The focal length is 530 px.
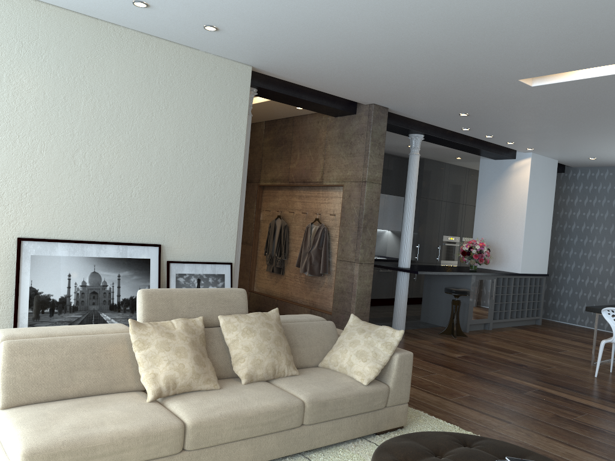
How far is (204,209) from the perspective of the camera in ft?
17.0

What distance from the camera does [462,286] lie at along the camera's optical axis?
8.32m

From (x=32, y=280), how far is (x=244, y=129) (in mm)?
2411

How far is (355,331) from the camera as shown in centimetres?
400

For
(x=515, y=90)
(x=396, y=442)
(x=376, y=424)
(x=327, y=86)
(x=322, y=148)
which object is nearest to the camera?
(x=396, y=442)

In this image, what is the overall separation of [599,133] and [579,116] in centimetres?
108

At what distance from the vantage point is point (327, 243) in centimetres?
710

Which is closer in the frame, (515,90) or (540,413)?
(540,413)

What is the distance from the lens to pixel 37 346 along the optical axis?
2868 mm

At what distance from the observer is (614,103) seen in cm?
558

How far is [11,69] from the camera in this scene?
4.07 metres

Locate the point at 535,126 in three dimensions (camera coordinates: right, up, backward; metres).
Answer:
(3.01, 1.37, -7.03)

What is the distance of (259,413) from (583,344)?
22.2 feet

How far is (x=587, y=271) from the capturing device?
994cm

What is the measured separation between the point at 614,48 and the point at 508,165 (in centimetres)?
537

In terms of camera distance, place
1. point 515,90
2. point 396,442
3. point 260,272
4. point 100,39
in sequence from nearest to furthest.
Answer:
point 396,442
point 100,39
point 515,90
point 260,272

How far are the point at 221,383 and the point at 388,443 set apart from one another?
1144 mm

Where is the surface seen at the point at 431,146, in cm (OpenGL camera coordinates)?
(218, 147, -936)

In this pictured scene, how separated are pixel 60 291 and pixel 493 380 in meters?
4.26

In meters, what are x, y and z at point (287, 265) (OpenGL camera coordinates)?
(-0.30, -0.51, -7.86)

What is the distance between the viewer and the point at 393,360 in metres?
3.79

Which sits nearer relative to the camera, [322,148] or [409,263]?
[322,148]

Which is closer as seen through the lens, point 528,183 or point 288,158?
point 288,158
